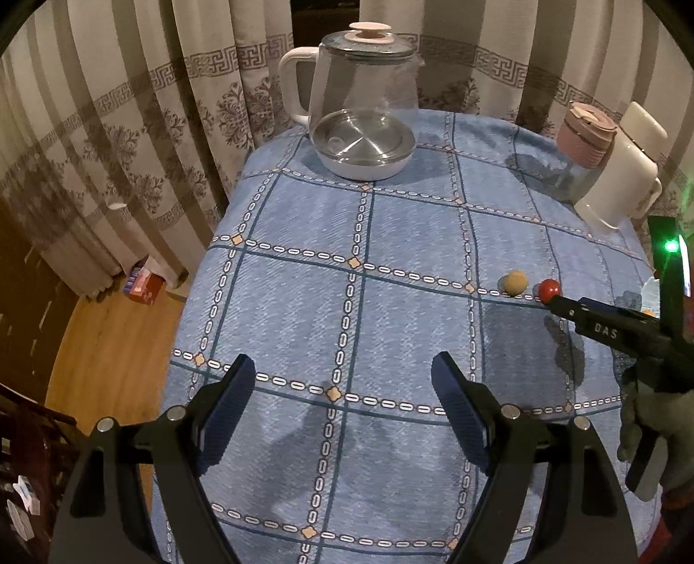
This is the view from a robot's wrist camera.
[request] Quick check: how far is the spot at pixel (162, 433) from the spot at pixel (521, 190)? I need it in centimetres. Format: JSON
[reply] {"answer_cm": 49.1}
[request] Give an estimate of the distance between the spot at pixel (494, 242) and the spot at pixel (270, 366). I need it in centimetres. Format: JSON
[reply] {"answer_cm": 28.6}
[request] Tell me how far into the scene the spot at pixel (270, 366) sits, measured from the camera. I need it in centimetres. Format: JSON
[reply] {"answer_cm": 22.6}
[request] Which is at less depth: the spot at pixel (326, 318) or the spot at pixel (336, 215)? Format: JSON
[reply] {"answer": "spot at pixel (326, 318)"}
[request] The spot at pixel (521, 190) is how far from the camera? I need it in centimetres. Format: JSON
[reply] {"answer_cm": 36.0}
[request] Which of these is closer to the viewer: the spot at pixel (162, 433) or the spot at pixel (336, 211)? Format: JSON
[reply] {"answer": "spot at pixel (162, 433)"}
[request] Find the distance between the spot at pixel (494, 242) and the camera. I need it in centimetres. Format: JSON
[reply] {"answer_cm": 30.1}
